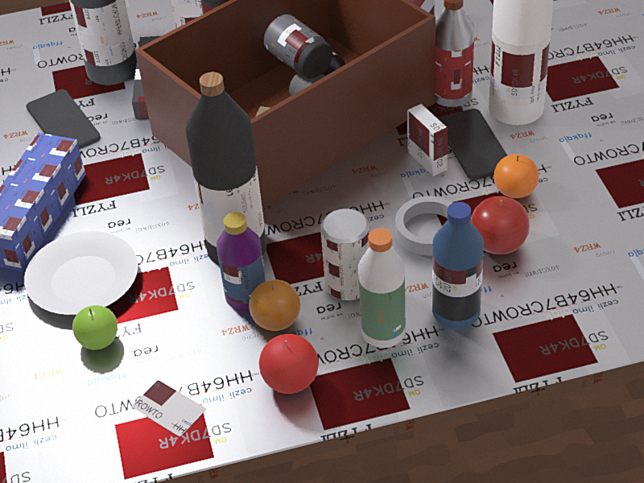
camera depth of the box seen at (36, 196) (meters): 1.8
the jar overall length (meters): 0.1
